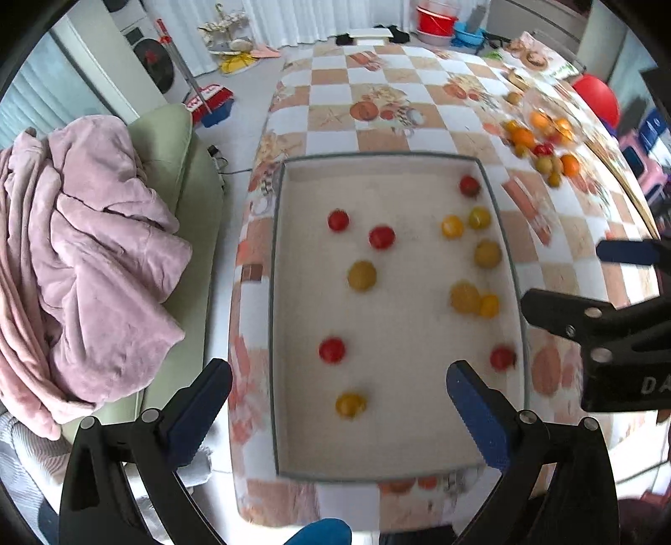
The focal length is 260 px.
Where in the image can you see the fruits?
(541, 147)

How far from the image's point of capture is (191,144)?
1.901 feet

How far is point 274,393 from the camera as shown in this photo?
0.601 feet

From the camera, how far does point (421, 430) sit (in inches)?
7.47

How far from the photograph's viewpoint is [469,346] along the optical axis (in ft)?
0.671

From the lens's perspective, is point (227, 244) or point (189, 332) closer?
point (189, 332)

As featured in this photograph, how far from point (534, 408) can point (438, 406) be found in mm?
112

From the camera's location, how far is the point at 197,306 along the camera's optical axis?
64.9 centimetres

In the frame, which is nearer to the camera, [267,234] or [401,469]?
[401,469]

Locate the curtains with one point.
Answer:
(294, 20)

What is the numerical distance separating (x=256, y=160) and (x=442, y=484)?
422mm

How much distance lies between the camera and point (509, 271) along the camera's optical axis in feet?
0.640

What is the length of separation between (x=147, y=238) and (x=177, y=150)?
33.0cm

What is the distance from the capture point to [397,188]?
25.3cm

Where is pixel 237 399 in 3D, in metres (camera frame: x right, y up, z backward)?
(-0.094, -0.106, -0.214)

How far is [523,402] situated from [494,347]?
60 mm

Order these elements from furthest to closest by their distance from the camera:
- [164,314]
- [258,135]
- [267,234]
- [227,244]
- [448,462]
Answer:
[258,135], [227,244], [164,314], [267,234], [448,462]

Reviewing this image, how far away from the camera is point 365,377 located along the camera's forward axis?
0.677 feet

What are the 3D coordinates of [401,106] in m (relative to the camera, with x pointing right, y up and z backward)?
(0.093, 0.262, -0.303)
